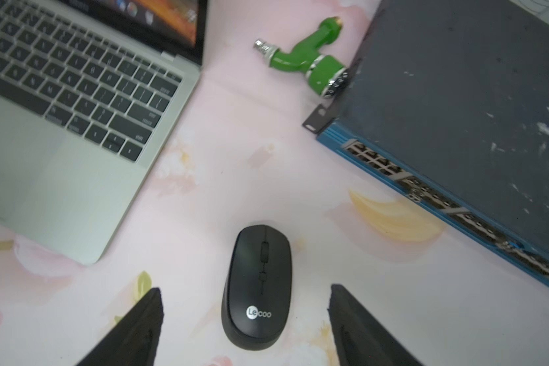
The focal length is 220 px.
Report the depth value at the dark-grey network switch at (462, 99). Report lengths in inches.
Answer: It's 10.0 inches away.
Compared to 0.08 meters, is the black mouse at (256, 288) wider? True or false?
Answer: False
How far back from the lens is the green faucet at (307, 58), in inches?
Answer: That's 10.1 inches.
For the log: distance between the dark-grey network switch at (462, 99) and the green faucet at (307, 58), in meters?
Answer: Just about 0.182 meters.
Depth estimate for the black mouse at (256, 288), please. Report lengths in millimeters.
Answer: I'd estimate 192 millimeters.
